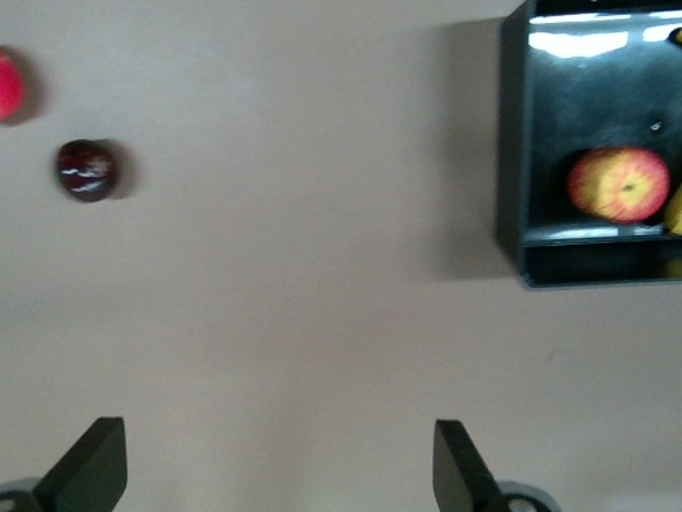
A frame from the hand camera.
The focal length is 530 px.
**Question:** In the wrist-mounted camera's picture, how far above or below the tool's aim does the apple at pixel x=615, y=183 appear? Measure in centimetres. Round it.
**Answer:** 9 cm up

**Question:** How much farther forward along the gripper's pointing direction is the apple at pixel x=615, y=183 than the fingertips? Measure in centimetres. Round it.
**Answer:** around 29 cm

**Question:** Is the gripper to the left of the apple at pixel x=615, y=183 in the image?
**Answer:** yes

